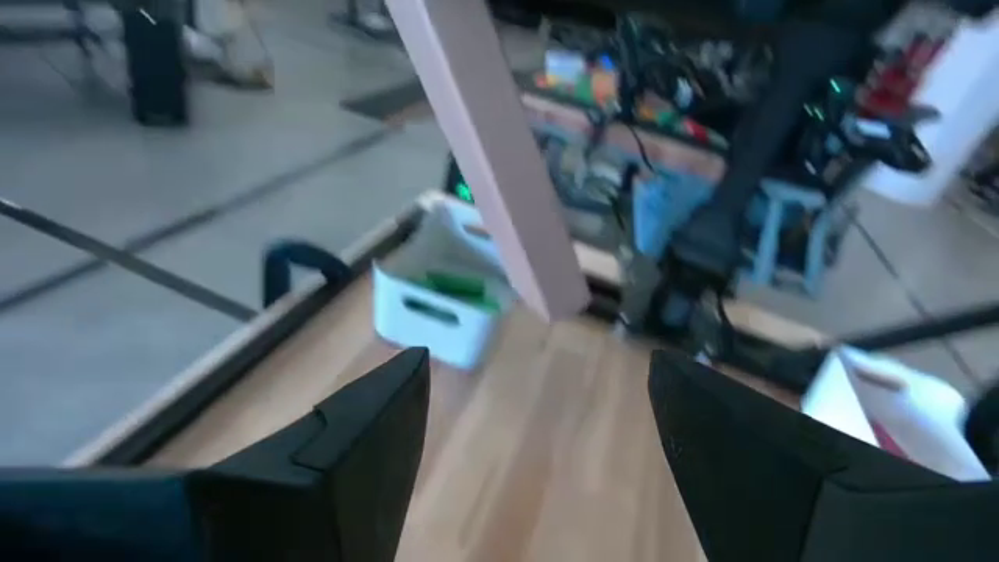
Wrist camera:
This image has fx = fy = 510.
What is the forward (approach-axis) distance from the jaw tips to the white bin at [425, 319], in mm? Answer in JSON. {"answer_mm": 359}
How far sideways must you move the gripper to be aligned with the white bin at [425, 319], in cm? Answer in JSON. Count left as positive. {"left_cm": 8.7}
